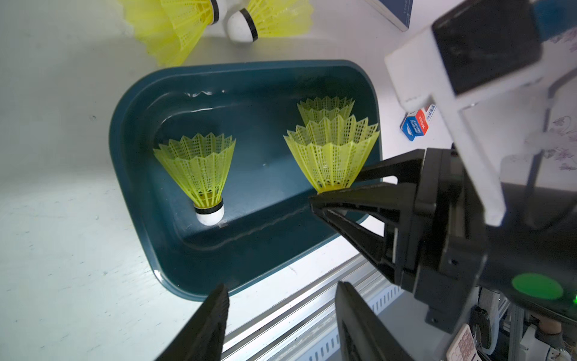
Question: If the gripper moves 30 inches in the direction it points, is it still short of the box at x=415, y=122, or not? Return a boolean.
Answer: false

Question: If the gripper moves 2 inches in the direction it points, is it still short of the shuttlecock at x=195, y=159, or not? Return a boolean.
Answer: true

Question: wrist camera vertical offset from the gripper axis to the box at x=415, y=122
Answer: up 0.4 inches

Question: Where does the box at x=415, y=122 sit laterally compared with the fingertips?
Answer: right 9.0 inches

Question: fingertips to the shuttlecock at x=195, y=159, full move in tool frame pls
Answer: left 2.6 inches, up 1.3 inches and forward 2.9 inches

